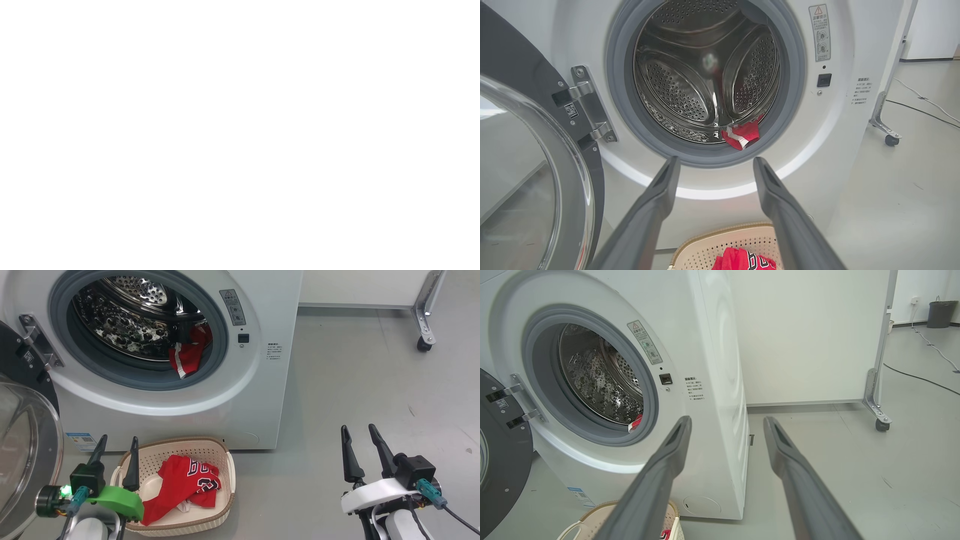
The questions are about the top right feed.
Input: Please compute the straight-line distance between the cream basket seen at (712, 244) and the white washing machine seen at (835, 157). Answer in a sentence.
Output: The distance is about 0.323 metres.
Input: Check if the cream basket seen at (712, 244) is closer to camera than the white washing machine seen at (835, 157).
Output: no
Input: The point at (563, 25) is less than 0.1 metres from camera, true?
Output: no
